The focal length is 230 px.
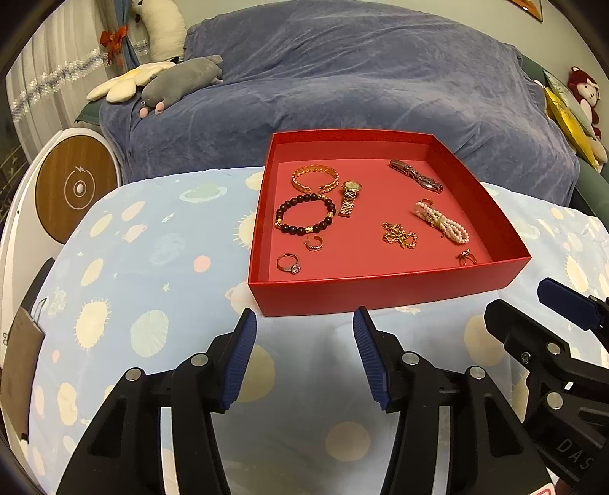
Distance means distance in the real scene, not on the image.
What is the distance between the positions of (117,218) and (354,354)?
388 mm

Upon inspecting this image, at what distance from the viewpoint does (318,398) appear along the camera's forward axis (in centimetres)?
14.0

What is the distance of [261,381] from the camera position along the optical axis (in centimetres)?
14.8

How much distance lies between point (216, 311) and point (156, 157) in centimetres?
91.2

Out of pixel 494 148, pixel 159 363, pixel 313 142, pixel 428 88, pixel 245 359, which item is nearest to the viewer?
pixel 245 359

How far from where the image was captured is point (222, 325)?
0.177 metres

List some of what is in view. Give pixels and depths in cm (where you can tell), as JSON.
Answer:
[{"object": "worktop", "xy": [160, 244], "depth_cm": 24.1}, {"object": "stone ring", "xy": [289, 264]}]

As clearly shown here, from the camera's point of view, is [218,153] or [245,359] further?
[218,153]

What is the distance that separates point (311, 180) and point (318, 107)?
494mm

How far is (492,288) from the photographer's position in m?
0.172

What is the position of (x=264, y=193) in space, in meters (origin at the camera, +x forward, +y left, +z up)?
(0.213, 0.039, 0.058)

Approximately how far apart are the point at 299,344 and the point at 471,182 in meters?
0.257

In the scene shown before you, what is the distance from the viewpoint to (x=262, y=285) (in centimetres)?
14.3

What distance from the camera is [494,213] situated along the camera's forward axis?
18.6 cm

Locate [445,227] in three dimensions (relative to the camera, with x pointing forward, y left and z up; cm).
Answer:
(22.0, -14.9, 3.1)

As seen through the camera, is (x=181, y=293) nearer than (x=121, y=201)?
Yes

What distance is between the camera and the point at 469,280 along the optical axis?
0.155 metres

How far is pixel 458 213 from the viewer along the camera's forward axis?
24.4cm
